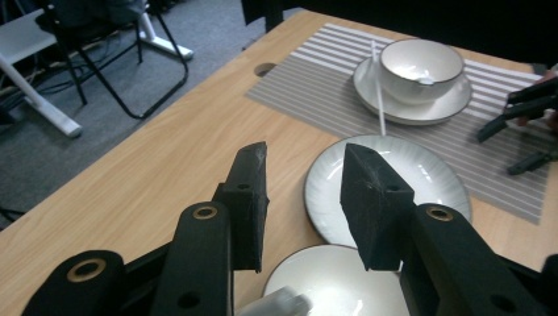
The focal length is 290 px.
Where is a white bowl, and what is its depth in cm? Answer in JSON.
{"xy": [421, 63], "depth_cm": 45.4}
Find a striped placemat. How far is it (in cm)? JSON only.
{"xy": [307, 88], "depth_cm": 50.9}
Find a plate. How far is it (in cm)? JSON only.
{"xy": [427, 174], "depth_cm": 35.2}
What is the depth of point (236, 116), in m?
0.480
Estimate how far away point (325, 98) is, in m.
0.490
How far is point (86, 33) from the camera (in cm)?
111.8
